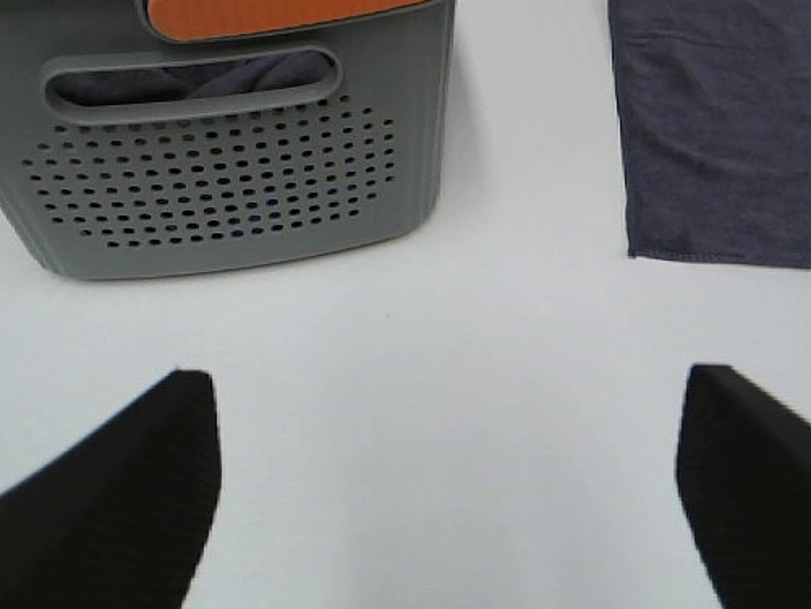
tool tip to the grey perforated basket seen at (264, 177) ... 289 millimeters.
